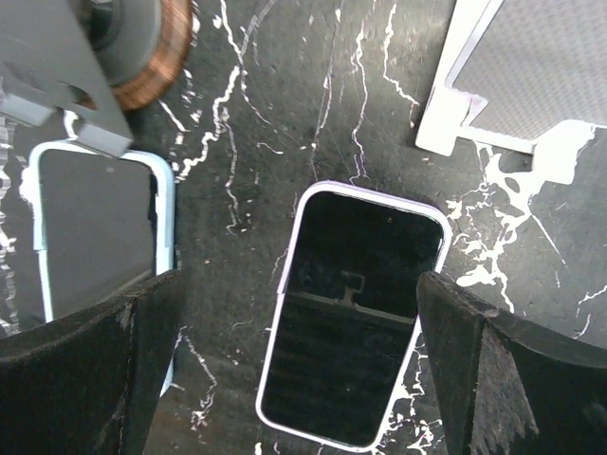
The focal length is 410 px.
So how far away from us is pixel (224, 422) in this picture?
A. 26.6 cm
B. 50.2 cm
A
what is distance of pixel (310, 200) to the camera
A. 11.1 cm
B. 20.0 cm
B
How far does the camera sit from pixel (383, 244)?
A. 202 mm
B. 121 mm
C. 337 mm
A
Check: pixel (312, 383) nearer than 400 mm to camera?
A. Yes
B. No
A
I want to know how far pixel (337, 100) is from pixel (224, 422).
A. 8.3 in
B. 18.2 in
A
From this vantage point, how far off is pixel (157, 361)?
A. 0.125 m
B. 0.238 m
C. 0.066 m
A
